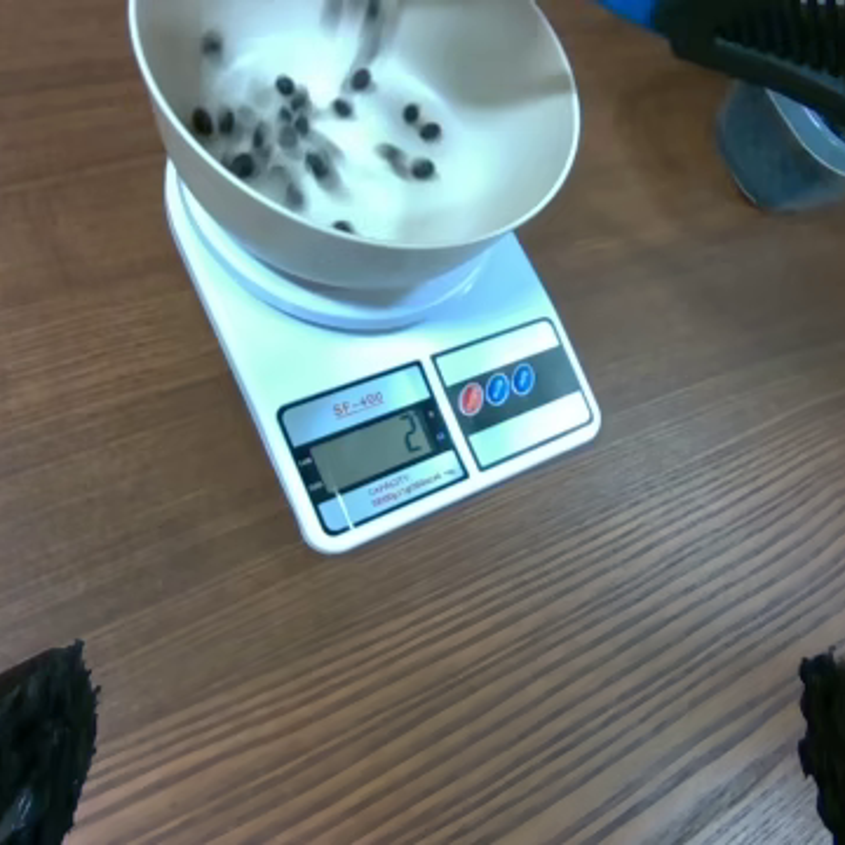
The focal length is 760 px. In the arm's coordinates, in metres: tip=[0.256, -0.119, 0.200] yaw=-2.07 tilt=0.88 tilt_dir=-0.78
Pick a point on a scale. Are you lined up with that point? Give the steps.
Scale: pixel (418, 395)
Spot straight below the gripper: (271, 714)
Gap right in the image ≈ 0.047 m
Gap up in the image ≈ 0.128 m
Image right, in the arm's axes = (cos(yaw), sin(yaw)) = (cos(-2.07), sin(-2.07)) = (-0.479, -0.878)
Image up, in the arm's axes = (-sin(yaw), cos(yaw)) = (0.878, -0.479)
Move = gap right * image right + gap up * image up = 0.047 * (-0.479, -0.878) + 0.128 * (0.878, -0.479) = (0.090, -0.103) m
New position = tip + move = (0.256, -0.119) + (0.090, -0.103) = (0.346, -0.222) m
Length of the move = sqrt(0.090^2 + (-0.103)^2) = 0.137 m
Lined up (within 0.02 m)? 0.137 >= 0.02, so no
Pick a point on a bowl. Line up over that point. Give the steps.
Bowl: pixel (470, 62)
Spot straight below the gripper: (271, 714)
Gap right in the image ≈ 0.053 m
Gap up in the image ≈ 0.275 m
Image right, in the arm's axes = (cos(yaw), sin(yaw)) = (cos(-2.07), sin(-2.07)) = (-0.479, -0.878)
Image up, in the arm's axes = (-sin(yaw), cos(yaw)) = (0.878, -0.479)
Move = gap right * image right + gap up * image up = 0.053 * (-0.479, -0.878) + 0.275 * (0.878, -0.479) = (0.216, -0.178) m
New position = tip + move = (0.256, -0.119) + (0.216, -0.178) = (0.472, -0.297) m
Length of the move = sqrt(0.216^2 + (-0.178)^2) = 0.280 m
Lined up before moving (within 0.02 m)? 0.280 >= 0.02, so no
